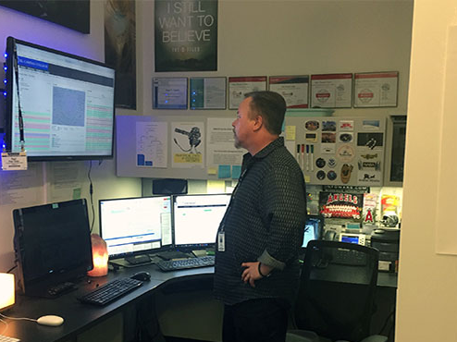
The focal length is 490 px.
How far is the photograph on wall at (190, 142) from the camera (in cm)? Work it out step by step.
Opposite edges: (187, 121), (187, 168)
Actual size ≈ 30.5 cm
Apparent size = 168 − 121 = 47 px
Depth = focal length × actual size ÷ apparent size = 490 × 30.5 ÷ 47 = 318.0 cm
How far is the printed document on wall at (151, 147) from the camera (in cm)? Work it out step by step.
Opposite edges: (151, 121), (151, 167)
Actual size ≈ 31.4 cm
Apparent size = 167 − 121 = 46 px
Depth = focal length × actual size ÷ apparent size = 490 × 31.4 ÷ 46 = 334.5 cm
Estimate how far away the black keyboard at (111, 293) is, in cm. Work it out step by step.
Opposite edges: (79, 299), (143, 282)
Actual size ≈ 30.0 cm
Apparent size = √((143 − 79)² + (299 − 282)²) = 66 px
Depth = focal length × actual size ÷ apparent size = 490 × 30.0 ÷ 66 = 222.7 cm
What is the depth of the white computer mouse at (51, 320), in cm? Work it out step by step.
Opposite edges: (35, 319), (64, 321)
Actual size ≈ 10.8 cm
Apparent size = √((64 − 35)² + (321 − 319)²) = 29 px
Depth = focal length × actual size ÷ apparent size = 490 × 10.8 ÷ 29 = 182.5 cm
